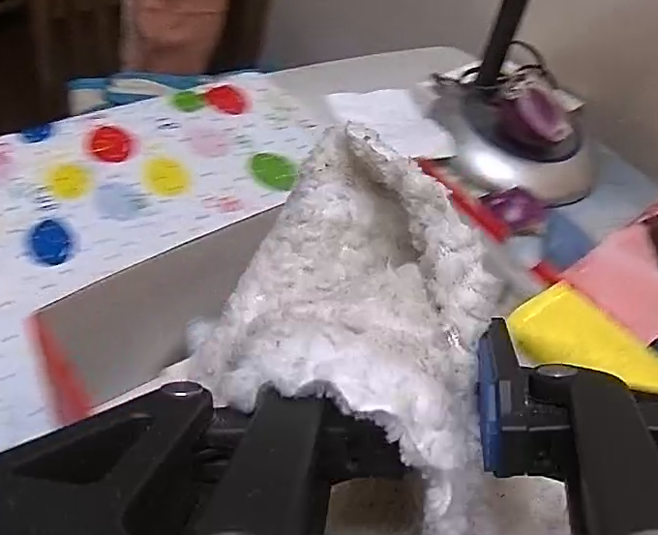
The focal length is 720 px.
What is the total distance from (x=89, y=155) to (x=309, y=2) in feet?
2.058

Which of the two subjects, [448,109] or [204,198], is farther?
[448,109]

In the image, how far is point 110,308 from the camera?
1.234ft

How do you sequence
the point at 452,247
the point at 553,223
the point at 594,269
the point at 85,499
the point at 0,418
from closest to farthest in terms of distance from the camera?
the point at 85,499 → the point at 452,247 → the point at 0,418 → the point at 594,269 → the point at 553,223

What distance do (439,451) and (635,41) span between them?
0.720 m

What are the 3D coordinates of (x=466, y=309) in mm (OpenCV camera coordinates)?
(26, 8, 135)

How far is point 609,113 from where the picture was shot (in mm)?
766

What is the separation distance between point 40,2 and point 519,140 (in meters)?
0.660

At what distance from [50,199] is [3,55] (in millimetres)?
1530

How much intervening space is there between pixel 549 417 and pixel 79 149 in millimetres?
550

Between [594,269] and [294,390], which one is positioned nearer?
[294,390]

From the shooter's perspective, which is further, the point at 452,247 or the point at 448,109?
the point at 448,109

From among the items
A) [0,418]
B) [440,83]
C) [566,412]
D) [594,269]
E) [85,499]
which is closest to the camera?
[85,499]

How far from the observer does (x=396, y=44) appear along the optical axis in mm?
981

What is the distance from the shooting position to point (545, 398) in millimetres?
104

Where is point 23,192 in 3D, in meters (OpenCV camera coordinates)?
(-0.243, -0.052, 0.536)

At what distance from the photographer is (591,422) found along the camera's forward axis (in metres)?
0.086

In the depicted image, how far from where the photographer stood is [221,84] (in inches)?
26.44

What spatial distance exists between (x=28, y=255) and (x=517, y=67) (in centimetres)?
53.3

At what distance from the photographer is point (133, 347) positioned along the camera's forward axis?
40.9 centimetres

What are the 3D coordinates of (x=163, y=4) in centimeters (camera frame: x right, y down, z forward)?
(-26.2, -38.8, 103.1)

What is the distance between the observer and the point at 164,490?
0.081 metres

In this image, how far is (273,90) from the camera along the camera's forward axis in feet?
2.235
